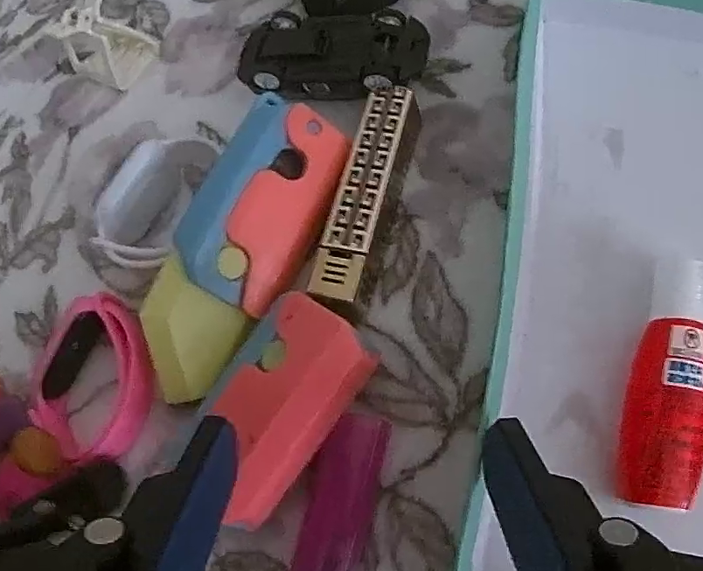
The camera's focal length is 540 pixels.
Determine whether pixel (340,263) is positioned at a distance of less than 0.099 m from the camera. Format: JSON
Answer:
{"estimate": false}
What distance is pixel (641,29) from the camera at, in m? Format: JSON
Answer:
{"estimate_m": 0.184}
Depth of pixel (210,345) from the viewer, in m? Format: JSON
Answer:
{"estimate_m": 0.171}
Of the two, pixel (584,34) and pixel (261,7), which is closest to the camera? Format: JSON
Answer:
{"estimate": "pixel (584,34)"}
